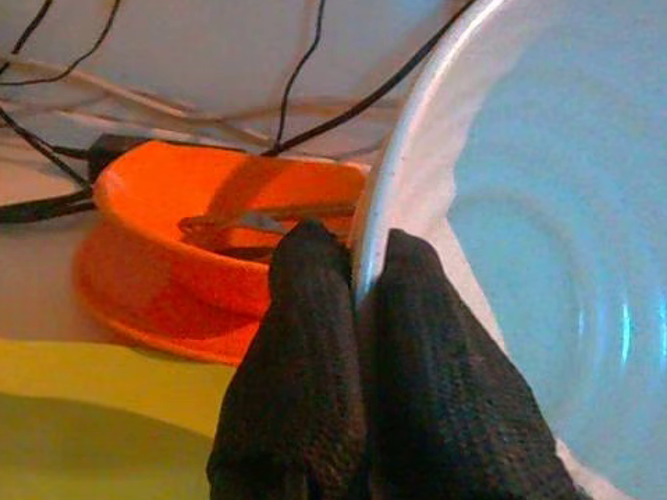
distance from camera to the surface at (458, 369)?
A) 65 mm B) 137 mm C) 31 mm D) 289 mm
A)
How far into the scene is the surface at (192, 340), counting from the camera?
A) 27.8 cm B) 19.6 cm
A)
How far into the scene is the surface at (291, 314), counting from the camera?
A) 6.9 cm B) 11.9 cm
A)
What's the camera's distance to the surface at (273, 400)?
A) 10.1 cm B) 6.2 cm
B)
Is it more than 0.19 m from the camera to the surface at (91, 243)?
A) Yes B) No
A)
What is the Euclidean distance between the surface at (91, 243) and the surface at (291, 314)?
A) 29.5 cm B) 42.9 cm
A)
